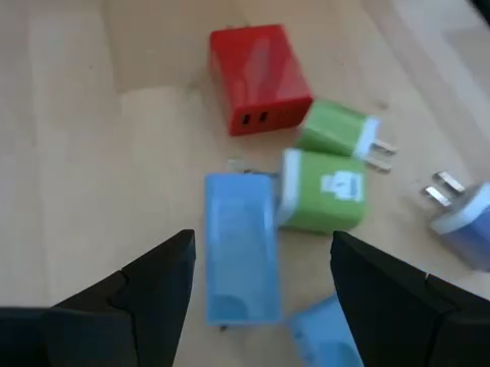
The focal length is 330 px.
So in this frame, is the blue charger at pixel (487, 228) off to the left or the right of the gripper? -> right
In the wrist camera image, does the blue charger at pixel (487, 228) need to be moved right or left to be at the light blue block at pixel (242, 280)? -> left
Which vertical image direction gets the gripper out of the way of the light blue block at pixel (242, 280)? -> up
